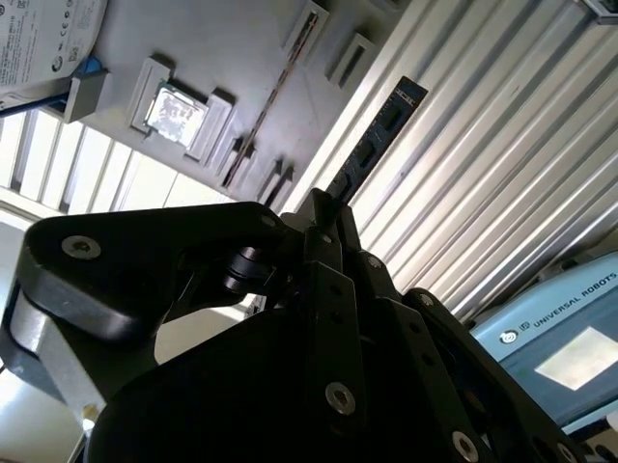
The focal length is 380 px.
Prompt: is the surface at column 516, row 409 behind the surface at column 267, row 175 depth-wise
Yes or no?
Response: no

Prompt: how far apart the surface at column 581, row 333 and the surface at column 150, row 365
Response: approx. 421mm

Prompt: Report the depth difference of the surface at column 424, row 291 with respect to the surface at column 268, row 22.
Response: approx. -131mm

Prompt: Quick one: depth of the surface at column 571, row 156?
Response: approx. 311mm

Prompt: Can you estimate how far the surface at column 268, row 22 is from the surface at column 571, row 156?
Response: approx. 262mm

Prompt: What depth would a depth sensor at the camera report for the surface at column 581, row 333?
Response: approx. 364mm

